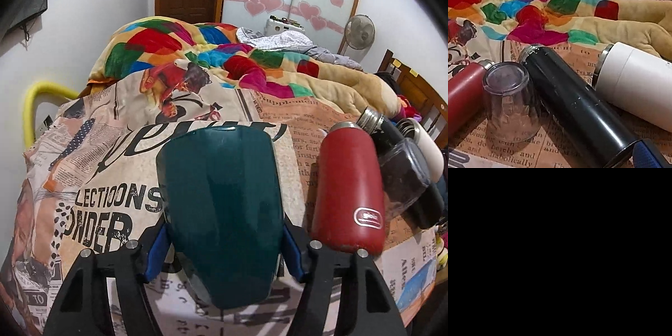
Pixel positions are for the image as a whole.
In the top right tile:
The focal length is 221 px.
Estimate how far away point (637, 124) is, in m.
0.28
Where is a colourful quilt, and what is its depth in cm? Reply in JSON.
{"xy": [545, 5], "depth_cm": 76.9}
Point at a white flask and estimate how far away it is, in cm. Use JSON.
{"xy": [649, 87], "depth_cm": 23.5}
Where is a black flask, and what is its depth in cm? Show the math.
Position in the image: (577, 108)
Edge pixels: (556, 120), (594, 91)
Span in pixels = √((594 − 556)² + (120 − 91)²) = 48 px
Actual span ≈ 5.5 cm
Distance = focal length × actual span / span in pixels = 221 × 5.5 / 48 = 25.3 cm
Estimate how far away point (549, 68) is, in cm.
28.2
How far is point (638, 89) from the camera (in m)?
0.24
